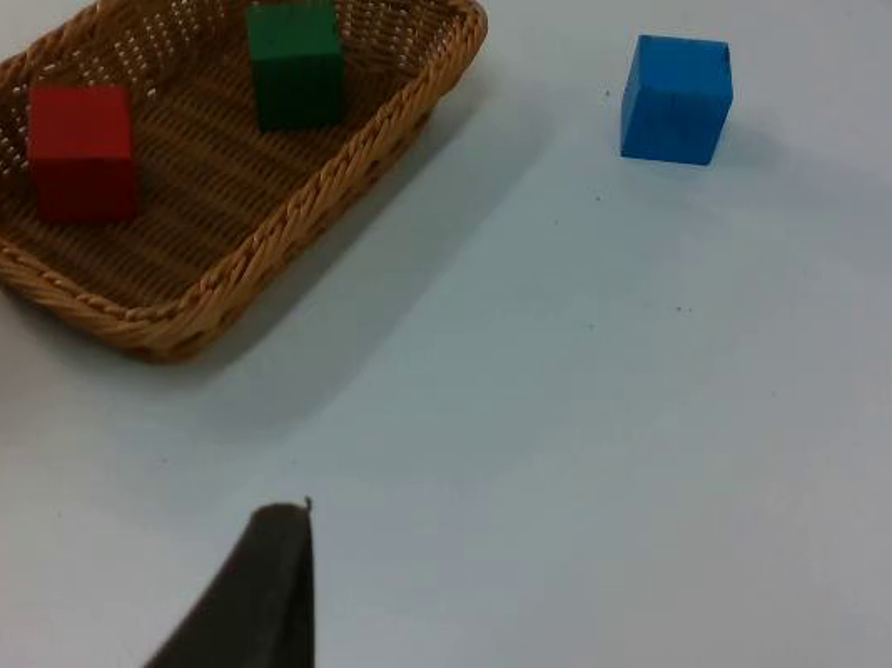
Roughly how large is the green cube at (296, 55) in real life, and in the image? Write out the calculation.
Real size ≈ 6.7 cm
Edge pixels: (291, 4), (304, 127)
Size in pixels = √((304 - 291)² + (127 - 4)²) = 124 px
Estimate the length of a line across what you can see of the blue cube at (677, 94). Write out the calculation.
Real size ≈ 6.6 cm
Edge pixels: (671, 161), (683, 40)
Size in pixels = √((683 - 671)² + (161 - 40)²) = 122 px
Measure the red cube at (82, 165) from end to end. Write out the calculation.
Real size ≈ 6.7 cm
Edge pixels: (82, 89), (82, 221)
Size in pixels = 221 - 89 = 132 px
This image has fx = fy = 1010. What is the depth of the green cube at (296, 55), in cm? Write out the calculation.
Depth = focal length × real size / size in pixels = 1010 × 6.7 / 124 = 54.6 cm
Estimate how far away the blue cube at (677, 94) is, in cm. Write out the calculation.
Depth = focal length × real size / size in pixels = 1010 × 6.6 / 122 = 54.6 cm
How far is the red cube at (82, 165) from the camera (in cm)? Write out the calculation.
Depth = focal length × real size / size in pixels = 1010 × 6.7 / 132 = 51.3 cm
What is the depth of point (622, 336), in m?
0.495
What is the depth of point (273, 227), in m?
0.457
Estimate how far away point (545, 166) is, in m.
0.576
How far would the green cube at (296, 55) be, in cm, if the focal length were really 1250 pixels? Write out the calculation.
Depth = focal length × real size / size in pixels = 1250 × 6.7 / 124 = 67.5 cm
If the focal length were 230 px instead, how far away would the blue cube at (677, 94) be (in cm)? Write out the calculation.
Depth = focal length × real size / size in pixels = 230 × 6.6 / 122 = 12.4 cm
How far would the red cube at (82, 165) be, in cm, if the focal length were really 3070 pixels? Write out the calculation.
Depth = focal length × real size / size in pixels = 3070 × 6.7 / 132 = 155.8 cm
